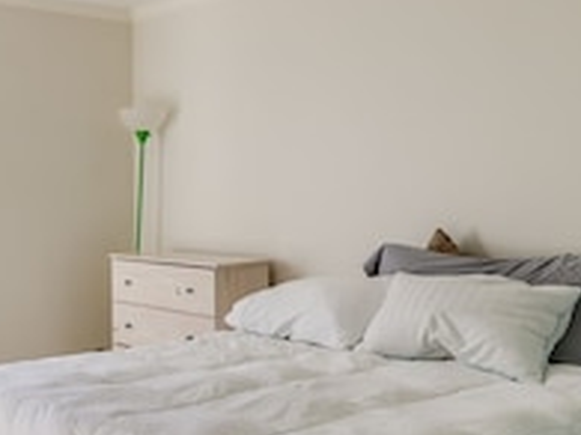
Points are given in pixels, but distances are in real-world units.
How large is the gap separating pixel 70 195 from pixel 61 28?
0.91 metres

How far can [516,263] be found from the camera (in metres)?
3.39

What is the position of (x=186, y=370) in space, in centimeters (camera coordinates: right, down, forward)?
(-35, 50, 274)

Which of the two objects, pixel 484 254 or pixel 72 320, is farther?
pixel 72 320

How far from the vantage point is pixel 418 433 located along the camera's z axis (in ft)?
7.07

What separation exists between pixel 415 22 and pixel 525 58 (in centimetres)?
48

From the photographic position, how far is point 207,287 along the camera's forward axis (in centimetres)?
393

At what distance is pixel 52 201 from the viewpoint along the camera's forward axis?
441 cm

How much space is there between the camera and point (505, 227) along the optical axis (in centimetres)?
361

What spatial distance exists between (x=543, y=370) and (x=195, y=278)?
1.63 metres

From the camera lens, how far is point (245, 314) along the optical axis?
3.44 meters

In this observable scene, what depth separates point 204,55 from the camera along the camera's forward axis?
4.53m

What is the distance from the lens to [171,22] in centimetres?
468

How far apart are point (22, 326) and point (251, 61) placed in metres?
1.81

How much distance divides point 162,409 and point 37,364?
2.01ft

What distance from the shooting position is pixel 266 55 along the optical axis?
428cm

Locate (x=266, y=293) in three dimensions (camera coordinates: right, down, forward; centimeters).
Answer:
(-12, 30, 348)

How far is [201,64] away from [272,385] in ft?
7.76

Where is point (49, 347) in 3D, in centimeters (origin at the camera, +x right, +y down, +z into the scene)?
(-130, 71, 441)
